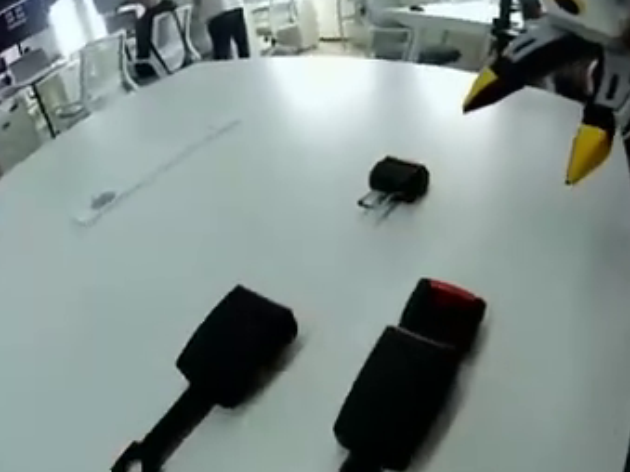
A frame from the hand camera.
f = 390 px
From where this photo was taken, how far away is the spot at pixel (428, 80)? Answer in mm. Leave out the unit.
713
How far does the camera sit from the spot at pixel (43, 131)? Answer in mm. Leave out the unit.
2385
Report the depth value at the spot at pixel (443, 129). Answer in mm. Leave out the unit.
518
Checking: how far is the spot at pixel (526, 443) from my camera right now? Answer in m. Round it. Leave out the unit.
0.19
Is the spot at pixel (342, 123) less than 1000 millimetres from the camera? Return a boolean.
true
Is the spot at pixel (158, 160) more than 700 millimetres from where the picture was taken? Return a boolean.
false
